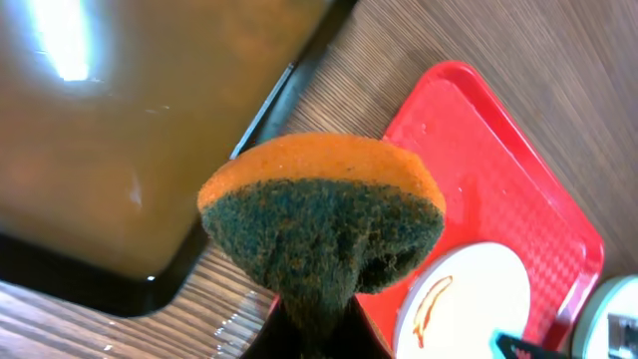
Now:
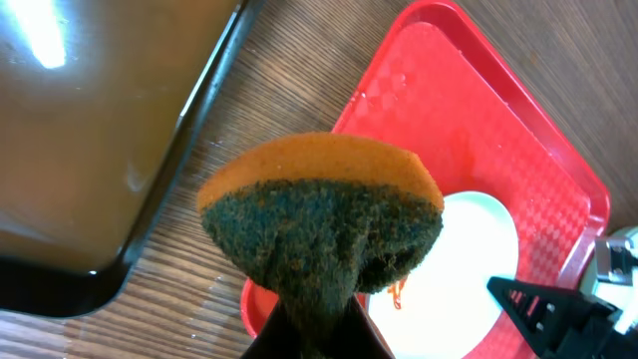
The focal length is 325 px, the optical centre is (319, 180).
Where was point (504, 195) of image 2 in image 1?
[507, 238]
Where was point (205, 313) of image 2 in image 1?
[232, 327]
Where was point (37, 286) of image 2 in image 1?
[101, 287]
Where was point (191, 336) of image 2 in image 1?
[217, 348]
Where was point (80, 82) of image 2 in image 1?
[158, 112]
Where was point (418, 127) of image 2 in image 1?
[433, 169]
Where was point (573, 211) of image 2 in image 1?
[570, 257]
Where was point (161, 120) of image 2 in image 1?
[219, 149]
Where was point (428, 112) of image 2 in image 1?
[443, 157]
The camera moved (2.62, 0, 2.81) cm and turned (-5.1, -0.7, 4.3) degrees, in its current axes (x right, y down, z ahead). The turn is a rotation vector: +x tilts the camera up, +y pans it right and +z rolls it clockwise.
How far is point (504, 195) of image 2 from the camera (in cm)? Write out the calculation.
In image 1: (507, 238)
Lens distortion: small
Without the rotation = (507, 238) rotated by (5.1, 0.7, -4.3) degrees = (513, 195)
Parallax in x = 513 - 504 = 9 px, too small to triangulate
Estimated depth ≈ 33.6 cm
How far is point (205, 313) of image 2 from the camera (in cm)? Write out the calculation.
In image 1: (232, 327)
Lens distortion: small
Without the rotation = (232, 327) rotated by (5.1, 0.7, -4.3) degrees = (249, 299)
Parallax in x = 249 - 205 = 44 px
Pixels from centre = 249 - 319 = -70 px
Depth = (focal length × move right - pixels from centre × move ahead) / parallax = (325 × 2.62 - (-70) × 2.81) / 44 = (851.5 - (-196.7)) / 44 = 1048.2 / 44 = 23.8 cm
